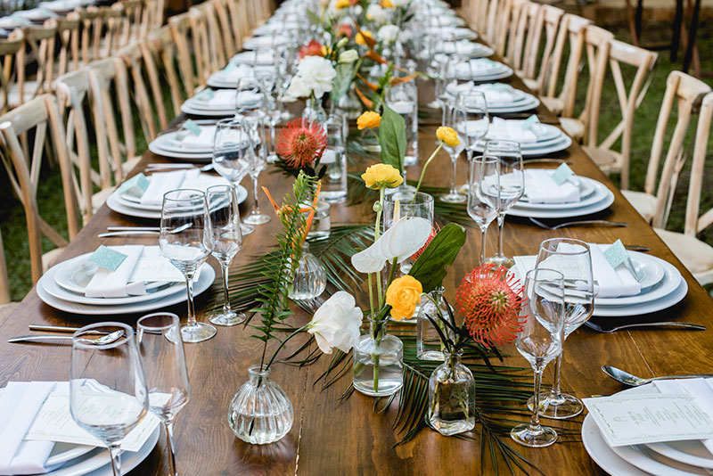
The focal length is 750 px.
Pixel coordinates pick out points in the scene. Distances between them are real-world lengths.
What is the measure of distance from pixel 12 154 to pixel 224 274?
3.53 ft

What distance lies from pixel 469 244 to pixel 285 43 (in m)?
1.82

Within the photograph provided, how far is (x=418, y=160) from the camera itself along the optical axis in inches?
87.5

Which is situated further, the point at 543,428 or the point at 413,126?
the point at 413,126

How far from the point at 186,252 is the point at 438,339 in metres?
0.43

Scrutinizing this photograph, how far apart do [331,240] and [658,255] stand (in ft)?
2.22

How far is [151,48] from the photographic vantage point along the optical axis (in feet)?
11.7

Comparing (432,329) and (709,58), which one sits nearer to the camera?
(432,329)

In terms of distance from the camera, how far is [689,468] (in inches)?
35.9

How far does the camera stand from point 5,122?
207 centimetres

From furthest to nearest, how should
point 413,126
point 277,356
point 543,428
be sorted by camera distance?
point 413,126 > point 277,356 > point 543,428

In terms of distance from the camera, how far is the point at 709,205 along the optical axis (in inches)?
174

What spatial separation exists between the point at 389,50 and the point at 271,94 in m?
1.13

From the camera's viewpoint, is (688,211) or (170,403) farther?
(688,211)

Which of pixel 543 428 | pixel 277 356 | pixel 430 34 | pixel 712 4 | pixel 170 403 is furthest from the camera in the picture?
pixel 712 4

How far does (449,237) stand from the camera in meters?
1.00

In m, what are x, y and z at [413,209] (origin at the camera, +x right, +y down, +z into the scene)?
(0.09, -0.05, 1.20)

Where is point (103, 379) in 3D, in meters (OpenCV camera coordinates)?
(-0.27, 0.15, 0.79)

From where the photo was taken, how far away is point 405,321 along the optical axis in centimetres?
129

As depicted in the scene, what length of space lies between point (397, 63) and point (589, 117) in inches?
39.9

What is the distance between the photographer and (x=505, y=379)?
1121 millimetres

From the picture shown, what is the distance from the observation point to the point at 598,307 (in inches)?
51.5

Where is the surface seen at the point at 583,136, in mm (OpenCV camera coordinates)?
(1076, -480, 3580)
